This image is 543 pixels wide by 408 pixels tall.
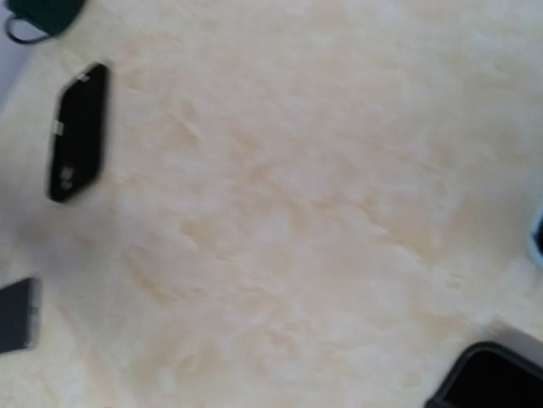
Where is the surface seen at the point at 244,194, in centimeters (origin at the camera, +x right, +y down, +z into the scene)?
(-1.5, -0.7, 28.4)

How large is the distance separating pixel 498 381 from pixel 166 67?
354mm

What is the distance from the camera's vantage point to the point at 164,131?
35.4 centimetres

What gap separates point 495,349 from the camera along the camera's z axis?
16.8cm

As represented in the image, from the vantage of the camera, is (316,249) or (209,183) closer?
(316,249)

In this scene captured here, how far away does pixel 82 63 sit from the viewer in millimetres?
492

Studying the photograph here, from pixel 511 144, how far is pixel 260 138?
0.518ft

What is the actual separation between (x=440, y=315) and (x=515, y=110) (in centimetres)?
11.3

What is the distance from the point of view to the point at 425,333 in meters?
0.20

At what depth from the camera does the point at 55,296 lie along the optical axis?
0.37m

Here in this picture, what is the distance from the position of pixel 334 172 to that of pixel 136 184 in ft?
0.58

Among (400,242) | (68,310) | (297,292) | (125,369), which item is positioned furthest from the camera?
(68,310)

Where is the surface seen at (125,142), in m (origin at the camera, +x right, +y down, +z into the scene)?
(-0.128, -0.056, 0.380)

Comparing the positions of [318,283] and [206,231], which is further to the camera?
[206,231]

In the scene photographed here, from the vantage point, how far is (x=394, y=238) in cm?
22.1

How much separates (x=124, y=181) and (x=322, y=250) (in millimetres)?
201

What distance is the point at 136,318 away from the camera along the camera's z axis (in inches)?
11.87

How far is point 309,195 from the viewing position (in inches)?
10.13

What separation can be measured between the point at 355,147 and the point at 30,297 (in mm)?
326

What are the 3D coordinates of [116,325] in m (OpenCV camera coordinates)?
(-0.114, 0.092, 0.310)

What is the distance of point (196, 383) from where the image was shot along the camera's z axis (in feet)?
0.84

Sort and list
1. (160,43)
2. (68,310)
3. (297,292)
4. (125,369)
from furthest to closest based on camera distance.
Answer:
(160,43), (68,310), (125,369), (297,292)

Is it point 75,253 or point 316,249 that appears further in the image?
point 75,253
